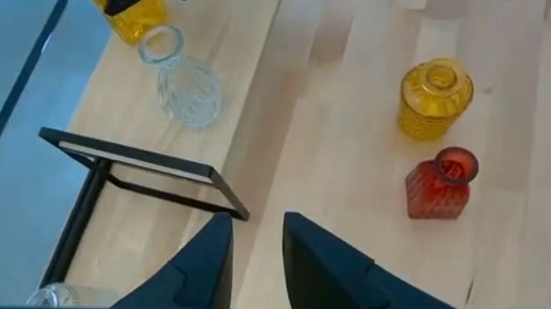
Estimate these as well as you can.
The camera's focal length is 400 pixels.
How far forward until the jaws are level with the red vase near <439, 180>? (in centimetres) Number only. 25.3
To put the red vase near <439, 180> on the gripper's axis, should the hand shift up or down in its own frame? down
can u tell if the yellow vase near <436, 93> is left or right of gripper right
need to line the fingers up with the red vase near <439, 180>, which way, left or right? right
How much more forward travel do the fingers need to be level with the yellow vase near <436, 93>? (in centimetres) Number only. 31.3
